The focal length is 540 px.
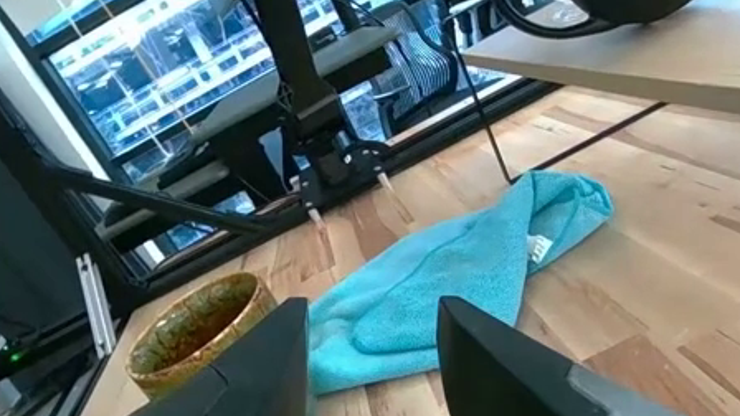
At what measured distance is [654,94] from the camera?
26.7cm

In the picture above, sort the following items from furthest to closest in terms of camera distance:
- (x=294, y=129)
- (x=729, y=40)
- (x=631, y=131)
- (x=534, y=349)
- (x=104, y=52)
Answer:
(x=104, y=52)
(x=294, y=129)
(x=631, y=131)
(x=729, y=40)
(x=534, y=349)

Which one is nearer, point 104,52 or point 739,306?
point 739,306

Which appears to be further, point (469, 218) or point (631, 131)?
point (631, 131)

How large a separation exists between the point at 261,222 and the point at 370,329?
396mm

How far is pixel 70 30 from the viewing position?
321.9cm

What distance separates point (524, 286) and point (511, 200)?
0.091m

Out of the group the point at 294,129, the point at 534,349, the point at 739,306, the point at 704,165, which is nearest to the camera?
the point at 534,349

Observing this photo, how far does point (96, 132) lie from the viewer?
341.6 centimetres

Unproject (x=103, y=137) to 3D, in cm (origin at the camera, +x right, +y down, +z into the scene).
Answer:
(-176.9, -46.6, 342.3)

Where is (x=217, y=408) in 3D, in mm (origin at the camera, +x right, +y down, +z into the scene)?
(-18, 23, 60)

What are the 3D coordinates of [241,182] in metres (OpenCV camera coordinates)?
(-0.266, -0.053, 1.093)

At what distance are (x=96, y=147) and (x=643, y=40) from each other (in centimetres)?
369.6

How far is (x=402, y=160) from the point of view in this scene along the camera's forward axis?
773mm

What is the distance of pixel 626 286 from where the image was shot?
36.8 cm

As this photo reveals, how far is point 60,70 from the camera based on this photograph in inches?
128.59

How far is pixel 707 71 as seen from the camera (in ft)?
0.800

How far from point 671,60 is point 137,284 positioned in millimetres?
727

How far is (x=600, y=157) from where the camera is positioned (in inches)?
21.26

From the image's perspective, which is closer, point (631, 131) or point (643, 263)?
point (643, 263)

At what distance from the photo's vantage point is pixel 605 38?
14.05 inches

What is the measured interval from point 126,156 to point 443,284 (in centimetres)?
351.9

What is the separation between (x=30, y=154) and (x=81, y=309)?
0.880 ft
